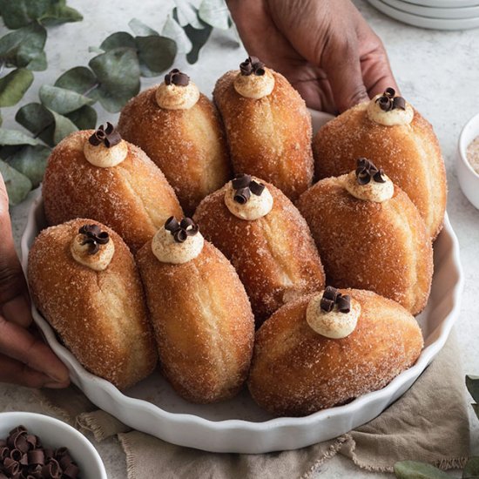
**Question:** Checking: how far is the churro brioche doughnut @ (197, 313) from my camera right now, in millimeters?
**Answer:** It's roughly 770 mm from the lens.

**Question:** Estimate which is larger: the piped cream swirl @ (332, 319) or the churro brioche doughnut @ (197, 313).
**Answer:** It'd be the churro brioche doughnut.

**Question:** Along the viewing direction, how far away is the piped cream swirl @ (332, 319), in millimeters?
**Answer:** That's 760 mm.

**Question:** Test: the churro brioche doughnut @ (197, 313) width greater than 90 mm?
**Answer:** no

